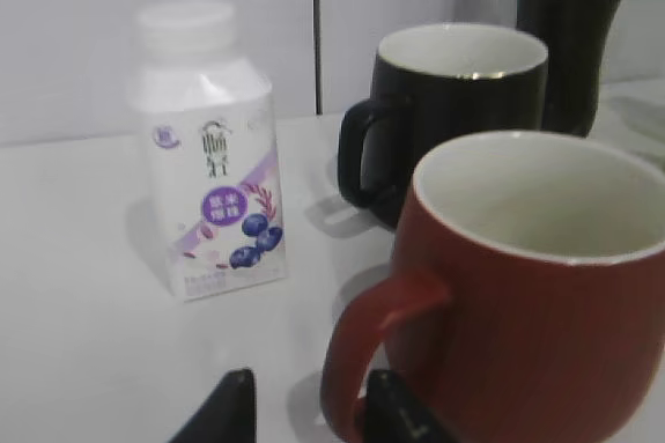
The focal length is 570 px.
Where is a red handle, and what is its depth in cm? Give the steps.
Position in the image: (406, 295)
Opposite edges: (326, 419), (419, 270)
Size in the image = √((419 − 326)² + (419 − 270)²) = 176 px
Physical size ≈ 5.2 cm
Depth = focal length × physical size / size in the image = 570 × 5.2 / 176 = 16.8 cm
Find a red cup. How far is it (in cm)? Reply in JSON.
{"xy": [517, 312], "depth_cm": 15.3}
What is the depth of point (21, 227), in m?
0.320
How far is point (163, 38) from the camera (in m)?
0.210
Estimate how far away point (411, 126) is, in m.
0.265
